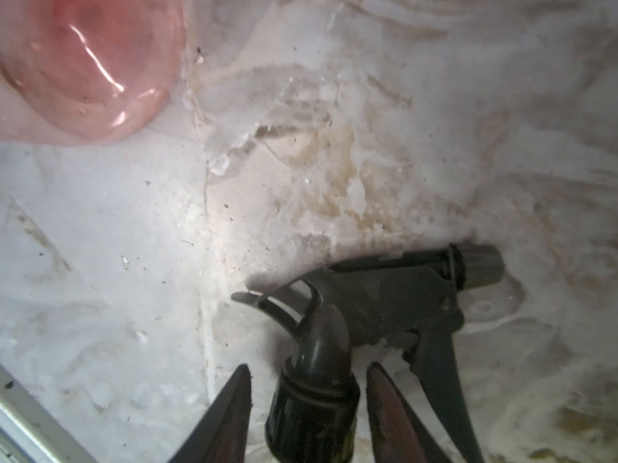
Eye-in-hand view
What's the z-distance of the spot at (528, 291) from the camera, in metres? 0.10
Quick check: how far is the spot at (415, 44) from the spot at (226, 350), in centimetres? 13
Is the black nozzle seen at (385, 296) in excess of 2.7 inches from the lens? yes
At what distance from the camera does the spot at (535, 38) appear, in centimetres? 9
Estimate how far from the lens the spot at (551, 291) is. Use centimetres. 10
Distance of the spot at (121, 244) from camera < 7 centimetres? no
